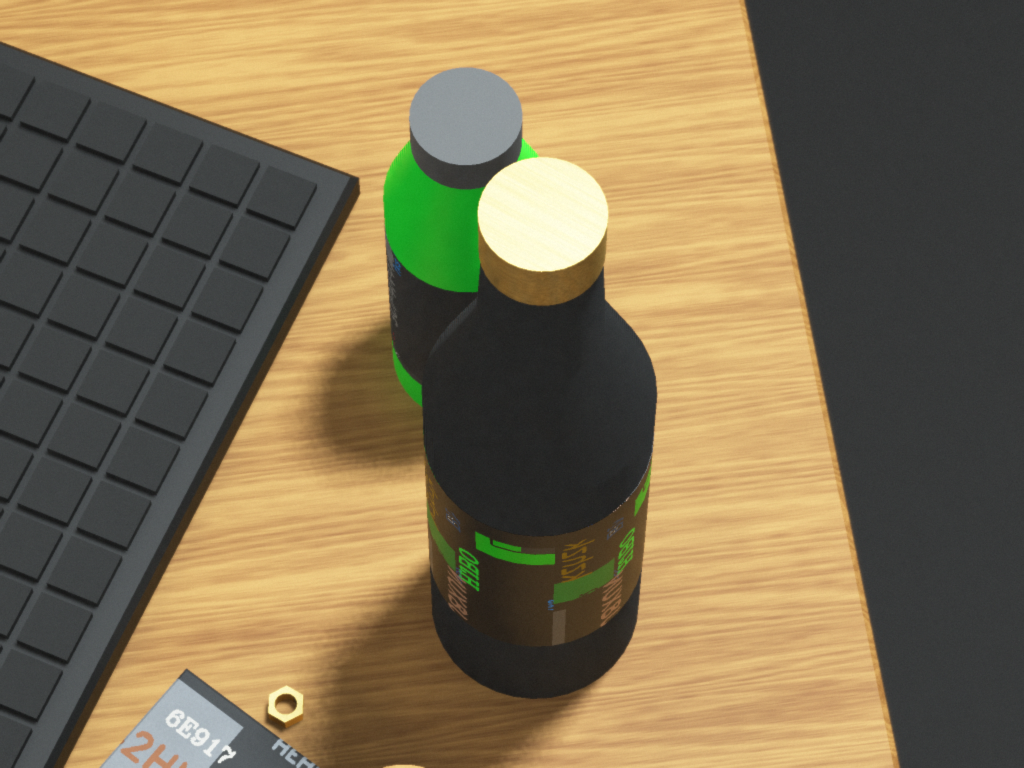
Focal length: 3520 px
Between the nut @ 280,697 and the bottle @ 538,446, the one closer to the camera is the bottle.
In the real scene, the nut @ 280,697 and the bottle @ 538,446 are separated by 169 millimeters, point to point.
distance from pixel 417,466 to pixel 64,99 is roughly 159 millimeters
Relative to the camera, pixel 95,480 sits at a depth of 1020 millimeters.
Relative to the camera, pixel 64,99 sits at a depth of 1073 millimeters.
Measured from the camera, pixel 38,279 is 1046 millimeters away.
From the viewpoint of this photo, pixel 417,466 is 1038 millimeters away.
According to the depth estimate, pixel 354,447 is 1040 millimeters from the camera.
